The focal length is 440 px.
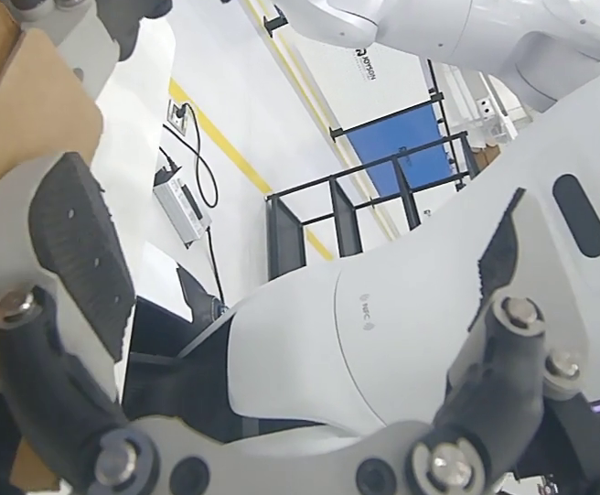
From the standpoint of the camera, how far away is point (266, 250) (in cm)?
228.0

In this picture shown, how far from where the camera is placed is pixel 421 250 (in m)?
0.465

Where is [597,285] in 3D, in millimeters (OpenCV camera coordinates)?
(210, 27, 315)

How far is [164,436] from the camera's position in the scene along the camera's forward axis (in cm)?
6.6

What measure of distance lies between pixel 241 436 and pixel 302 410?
0.132 meters

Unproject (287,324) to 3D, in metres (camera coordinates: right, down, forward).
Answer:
(-0.015, 0.089, 0.538)

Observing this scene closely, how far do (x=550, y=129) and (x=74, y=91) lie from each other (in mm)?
386

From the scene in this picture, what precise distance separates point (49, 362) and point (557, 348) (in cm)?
9.1

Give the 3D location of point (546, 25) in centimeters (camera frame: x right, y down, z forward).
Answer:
(27.4, -24.2, 44.8)

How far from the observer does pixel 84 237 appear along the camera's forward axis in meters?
0.105

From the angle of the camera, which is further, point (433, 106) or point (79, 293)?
point (433, 106)

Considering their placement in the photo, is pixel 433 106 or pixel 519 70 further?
pixel 433 106

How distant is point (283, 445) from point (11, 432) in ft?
1.705

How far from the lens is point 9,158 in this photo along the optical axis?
0.304 feet

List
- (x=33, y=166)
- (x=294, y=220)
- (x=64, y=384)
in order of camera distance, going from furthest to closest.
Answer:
(x=294, y=220) → (x=33, y=166) → (x=64, y=384)

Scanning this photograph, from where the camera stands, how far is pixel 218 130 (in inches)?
82.51

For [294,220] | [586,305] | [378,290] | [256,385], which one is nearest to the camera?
[586,305]

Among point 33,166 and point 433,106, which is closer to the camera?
point 33,166

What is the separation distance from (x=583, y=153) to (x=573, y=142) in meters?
0.016

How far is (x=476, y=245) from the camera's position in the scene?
404 millimetres

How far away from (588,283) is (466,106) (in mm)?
4701

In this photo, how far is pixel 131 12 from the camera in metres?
0.126

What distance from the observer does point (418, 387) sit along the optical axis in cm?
45.8
